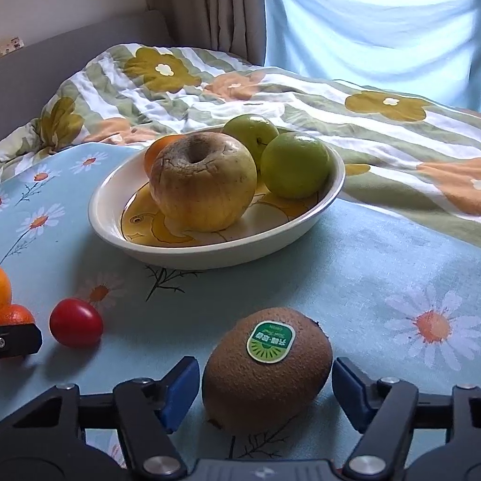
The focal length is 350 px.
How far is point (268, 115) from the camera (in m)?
0.915
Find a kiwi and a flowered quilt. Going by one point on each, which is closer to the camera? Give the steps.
Kiwi: at (249, 395), depth ≈ 11.8 cm
Flowered quilt: at (466, 175), depth ≈ 62.3 cm
Comparison: 11.8 < 62.3
Closer: kiwi
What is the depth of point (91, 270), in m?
0.242
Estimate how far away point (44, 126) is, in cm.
100.6
